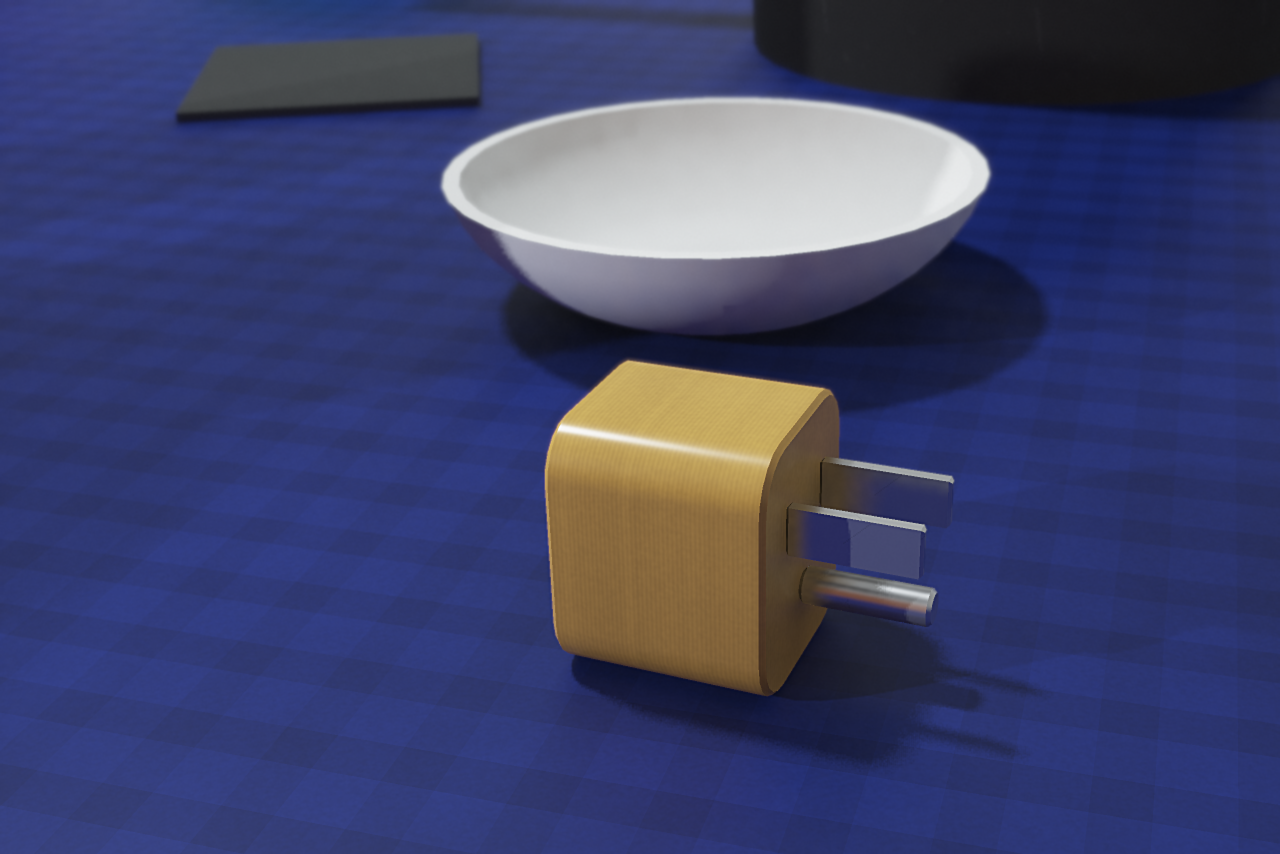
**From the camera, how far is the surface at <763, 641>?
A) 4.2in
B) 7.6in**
B

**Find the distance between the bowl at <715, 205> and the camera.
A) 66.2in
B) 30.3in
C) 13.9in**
C

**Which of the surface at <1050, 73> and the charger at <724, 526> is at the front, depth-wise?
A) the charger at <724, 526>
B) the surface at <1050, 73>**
A

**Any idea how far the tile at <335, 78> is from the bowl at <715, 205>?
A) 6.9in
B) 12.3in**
A

